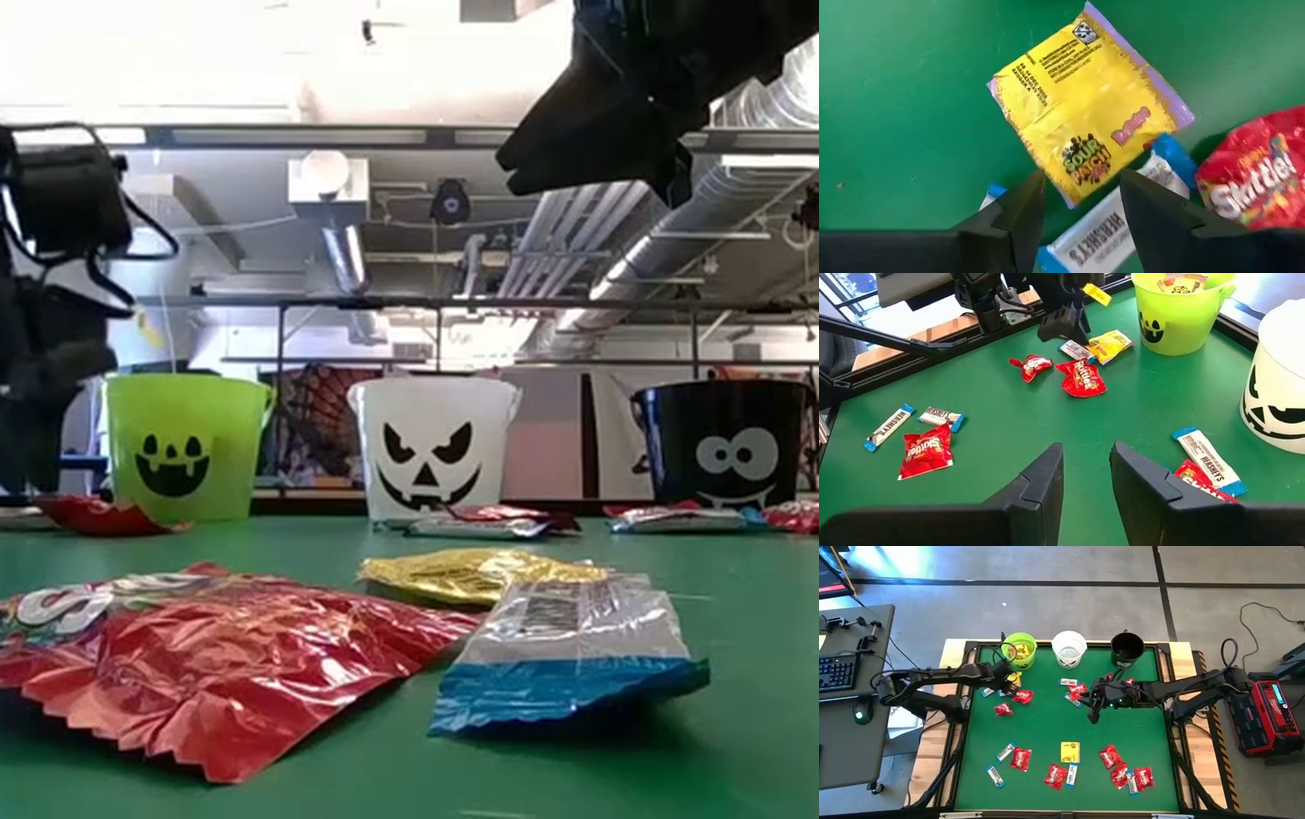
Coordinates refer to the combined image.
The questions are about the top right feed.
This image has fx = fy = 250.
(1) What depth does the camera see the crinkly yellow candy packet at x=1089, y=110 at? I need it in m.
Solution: 0.120 m
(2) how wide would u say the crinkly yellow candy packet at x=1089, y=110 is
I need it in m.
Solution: 0.073 m
